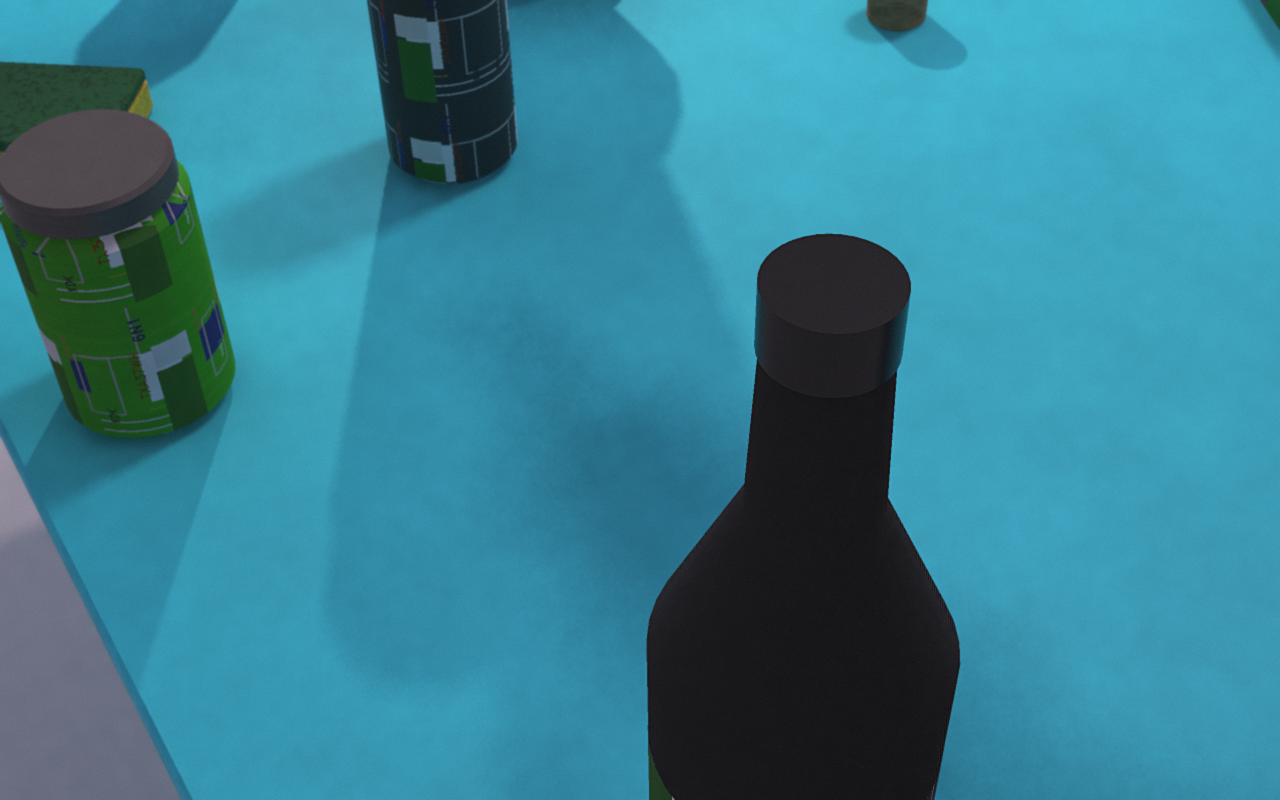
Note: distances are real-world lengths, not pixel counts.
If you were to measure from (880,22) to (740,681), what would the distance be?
632mm

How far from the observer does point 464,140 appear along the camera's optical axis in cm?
82.2

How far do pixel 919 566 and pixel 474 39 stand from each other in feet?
1.547

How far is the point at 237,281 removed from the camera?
795 millimetres

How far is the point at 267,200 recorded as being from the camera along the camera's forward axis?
2.752 ft

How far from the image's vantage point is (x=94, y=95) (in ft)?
2.833

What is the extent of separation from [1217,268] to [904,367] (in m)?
0.167

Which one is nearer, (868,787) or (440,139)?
(868,787)

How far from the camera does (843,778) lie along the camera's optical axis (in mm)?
384

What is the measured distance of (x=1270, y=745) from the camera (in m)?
0.604

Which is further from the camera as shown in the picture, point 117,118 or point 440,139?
point 440,139

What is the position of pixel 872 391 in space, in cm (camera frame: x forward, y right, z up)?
(33.3, 4.6, 0.2)

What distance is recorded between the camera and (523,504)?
27.25 inches

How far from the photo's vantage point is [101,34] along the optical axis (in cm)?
94.9

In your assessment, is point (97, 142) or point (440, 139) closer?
point (97, 142)

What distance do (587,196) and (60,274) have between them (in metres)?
0.277

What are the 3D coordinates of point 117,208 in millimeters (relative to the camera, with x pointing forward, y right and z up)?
(639, -198, 73)
